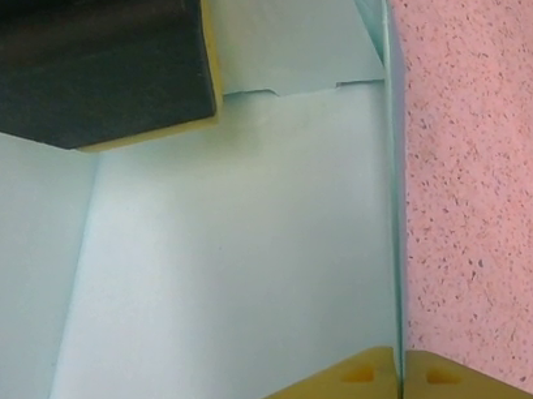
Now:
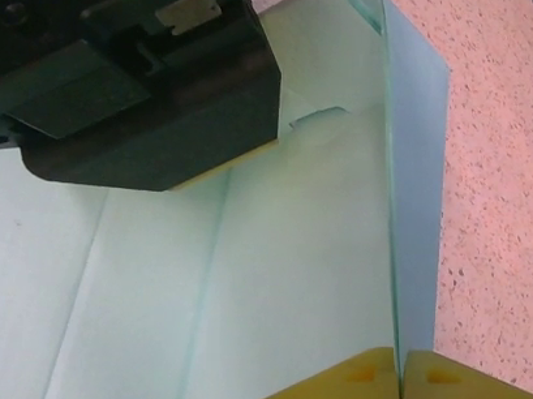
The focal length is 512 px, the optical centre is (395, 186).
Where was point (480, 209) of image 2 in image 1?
[504, 201]
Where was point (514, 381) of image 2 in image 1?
[523, 380]
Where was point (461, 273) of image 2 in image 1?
[481, 264]
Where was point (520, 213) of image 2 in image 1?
out of view
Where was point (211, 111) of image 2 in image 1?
moved
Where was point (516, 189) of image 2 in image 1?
out of view
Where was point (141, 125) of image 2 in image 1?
moved
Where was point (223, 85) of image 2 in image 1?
moved
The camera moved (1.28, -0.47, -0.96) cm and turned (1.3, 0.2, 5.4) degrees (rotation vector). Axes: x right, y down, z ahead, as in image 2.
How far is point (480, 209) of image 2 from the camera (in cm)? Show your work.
Match in image 1: (504, 201)
Lens distortion: small
With the camera's turn undone = (504, 201) rotated by (-1.3, -0.2, -5.4) degrees = (504, 202)
Parallax in x = 504 - 480 = 24 px
Pixels from centre = 504 - 395 = 109 px
Depth = (focal length * move right - pixels from centre * move ahead) / parallax = (512 * 1.28 - 109 * (-0.96)) / 24 = (655.36 - (-104.64)) / 24 = 760 / 24 = 31.7 cm
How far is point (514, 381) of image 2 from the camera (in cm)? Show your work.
Match in image 1: (523, 380)
Lens distortion: small
With the camera's turn undone = (523, 380) rotated by (-1.3, -0.2, -5.4) degrees = (541, 380)
Parallax in x = 541 - 514 = 27 px
Pixels from centre = 541 - 395 = 146 px
Depth = (focal length * move right - pixels from centre * move ahead) / parallax = (512 * 1.28 - 146 * (-0.96)) / 27 = (655.36 - (-140.16)) / 27 = 795.52 / 27 = 29.5 cm
